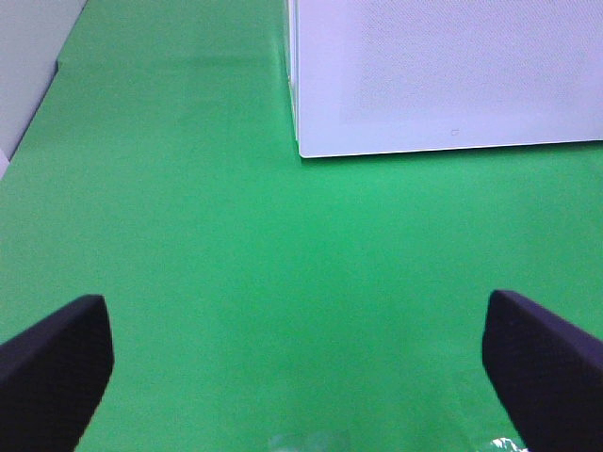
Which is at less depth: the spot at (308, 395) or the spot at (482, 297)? The spot at (308, 395).
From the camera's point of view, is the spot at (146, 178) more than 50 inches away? No.
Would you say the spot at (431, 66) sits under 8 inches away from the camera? No.
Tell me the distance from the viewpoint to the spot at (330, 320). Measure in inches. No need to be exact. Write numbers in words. Seventeen inches.
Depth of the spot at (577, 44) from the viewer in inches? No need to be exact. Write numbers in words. Nineteen inches.
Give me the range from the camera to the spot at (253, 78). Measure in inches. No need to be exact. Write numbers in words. Twenty-seven inches.
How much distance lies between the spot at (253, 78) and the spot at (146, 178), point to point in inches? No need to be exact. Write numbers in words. Nine inches.
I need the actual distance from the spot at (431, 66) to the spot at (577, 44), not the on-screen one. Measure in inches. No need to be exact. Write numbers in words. Six inches.
